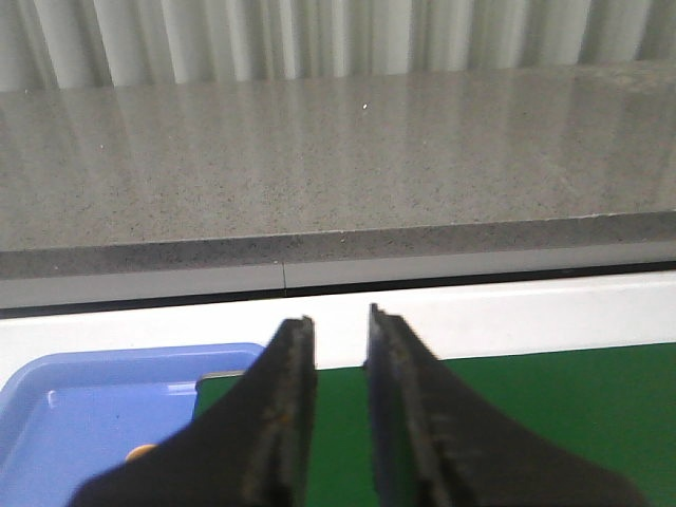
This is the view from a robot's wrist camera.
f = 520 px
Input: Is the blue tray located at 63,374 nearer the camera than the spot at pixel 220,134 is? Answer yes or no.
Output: yes
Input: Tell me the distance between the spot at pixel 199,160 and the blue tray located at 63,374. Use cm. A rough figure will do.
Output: 35
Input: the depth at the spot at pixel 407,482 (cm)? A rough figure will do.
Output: 7
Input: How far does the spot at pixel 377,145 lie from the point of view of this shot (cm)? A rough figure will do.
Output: 78
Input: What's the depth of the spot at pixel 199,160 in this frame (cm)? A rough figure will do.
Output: 76
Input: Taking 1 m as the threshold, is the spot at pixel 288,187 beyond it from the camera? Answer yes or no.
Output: no
